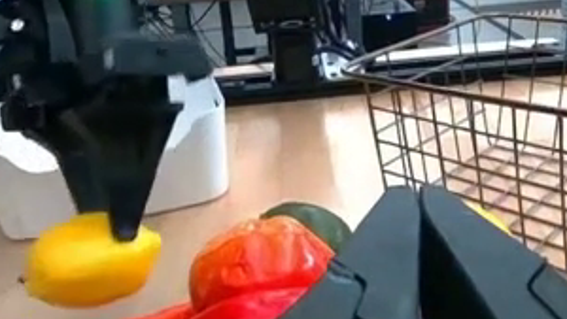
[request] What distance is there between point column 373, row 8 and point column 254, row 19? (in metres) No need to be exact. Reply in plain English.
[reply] distance from point column 373, row 8 to point column 254, row 19 is roughly 1.25 m
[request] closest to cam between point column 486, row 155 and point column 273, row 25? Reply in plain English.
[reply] Between point column 486, row 155 and point column 273, row 25, the one more in the foreground is point column 486, row 155.
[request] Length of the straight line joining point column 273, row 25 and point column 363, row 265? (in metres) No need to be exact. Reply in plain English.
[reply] Point column 273, row 25 and point column 363, row 265 are 0.67 m apart.
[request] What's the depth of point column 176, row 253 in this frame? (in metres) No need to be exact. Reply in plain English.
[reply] By my estimate, point column 176, row 253 is 0.46 m from the camera.
